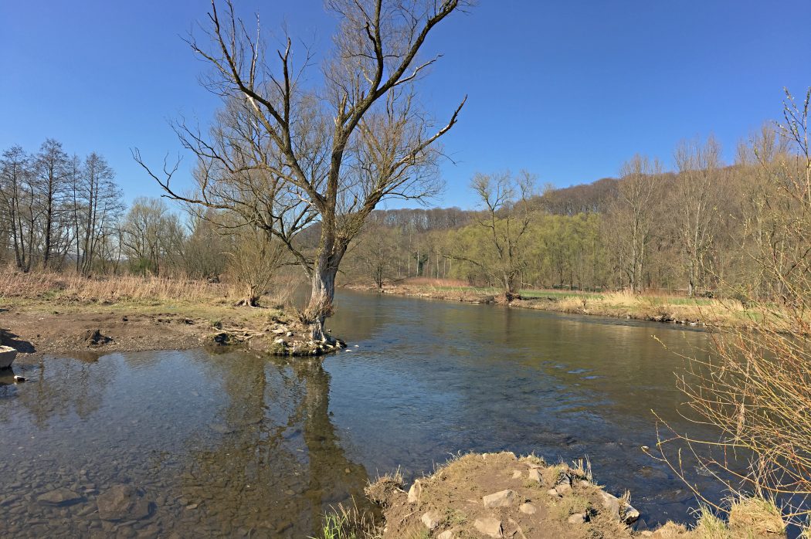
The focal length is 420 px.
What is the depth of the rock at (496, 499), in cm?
357.6
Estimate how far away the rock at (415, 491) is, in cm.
407.4
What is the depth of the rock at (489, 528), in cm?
325.6
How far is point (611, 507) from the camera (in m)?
3.614
